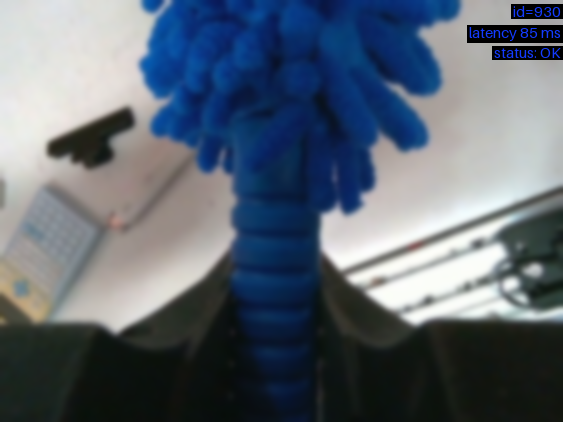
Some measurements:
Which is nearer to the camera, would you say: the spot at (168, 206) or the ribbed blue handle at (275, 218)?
Should be the ribbed blue handle at (275, 218).

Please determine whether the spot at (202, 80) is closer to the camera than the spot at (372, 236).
yep

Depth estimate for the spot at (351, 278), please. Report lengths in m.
The spot at (351, 278) sits about 0.355 meters away.

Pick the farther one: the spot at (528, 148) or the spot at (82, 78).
the spot at (82, 78)

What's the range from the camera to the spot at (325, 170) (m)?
I'd estimate 0.106 meters.

